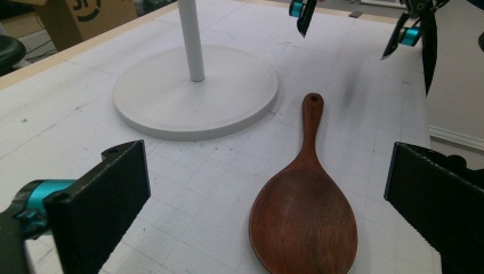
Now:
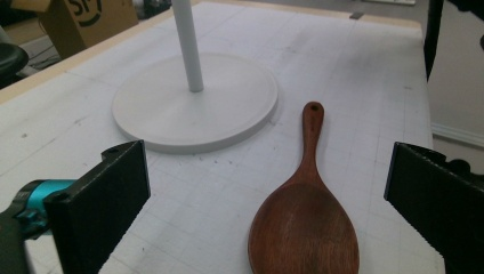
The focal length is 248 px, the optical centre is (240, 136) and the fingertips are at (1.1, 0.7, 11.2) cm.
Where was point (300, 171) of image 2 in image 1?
[300, 158]
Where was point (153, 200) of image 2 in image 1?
[154, 184]
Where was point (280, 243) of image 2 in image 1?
[280, 225]
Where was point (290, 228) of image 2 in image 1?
[290, 211]
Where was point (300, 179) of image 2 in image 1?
[300, 165]
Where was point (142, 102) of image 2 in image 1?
[143, 90]
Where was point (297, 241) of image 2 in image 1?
[296, 223]
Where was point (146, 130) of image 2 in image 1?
[147, 117]
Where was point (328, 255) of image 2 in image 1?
[327, 236]
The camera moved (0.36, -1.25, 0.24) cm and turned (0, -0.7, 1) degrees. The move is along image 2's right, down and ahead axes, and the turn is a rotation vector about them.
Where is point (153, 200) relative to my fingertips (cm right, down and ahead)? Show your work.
In image 1: (154, 184)
Lens distortion: small
With the camera's turn undone = (154, 184) rotated by (0, 0.7, -1) degrees = (158, 185)
Shift in y = 185 - 200 = -15 px
Pixels from centre = 185 - 136 = 49 px
Depth = (focal length · move down - pixels from centre · move ahead) / shift = (248 · (-1.25) - 49 · 0.24) / (-15) = (-310 - 11.76) / (-15) = -321.76 / (-15) = 21.5 cm
Right of the camera = (x - centre x) · depth / focal length = (153 - 240) · 21.5 / 248 = -7.5 cm
Down from the camera = (y - centre y) · depth / focal length = (200 - 136) · 21.5 / 248 = 5.5 cm
From the fingertips = (right, down, depth) - fingertips = (-7.5, 5.5, 21.5) - (1.1, 0.7, 11.2) = (-8.6, 4.8, 10.3) cm
If I closed now, would that point be between the fingertips? no
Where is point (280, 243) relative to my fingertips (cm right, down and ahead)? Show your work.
In image 1: (280, 225)
Lens distortion: small
With the camera's turn undone = (280, 225) rotated by (0, 0.7, -1) degrees = (285, 224)
Shift in y = 224 - 243 = -19 px
Pixels from centre = 224 - 136 = 88 px
Depth = (focal length · move down - pixels from centre · move ahead) / shift = (248 · (-1.25) - 88 · 0.24) / (-19) = (-310 - 21.12) / (-19) = -331.12 / (-19) = 17.4 cm
Right of the camera = (x - centre x) · depth / focal length = (280 - 240) · 17.4 / 248 = 2.8 cm
Down from the camera = (y - centre y) · depth / focal length = (243 - 136) · 17.4 / 248 = 7.5 cm
From the fingertips = (right, down, depth) - fingertips = (2.8, 7.5, 17.4) - (1.1, 0.7, 11.2) = (1.7, 6.8, 6.2) cm
If I closed now, would that point be between the fingertips? no
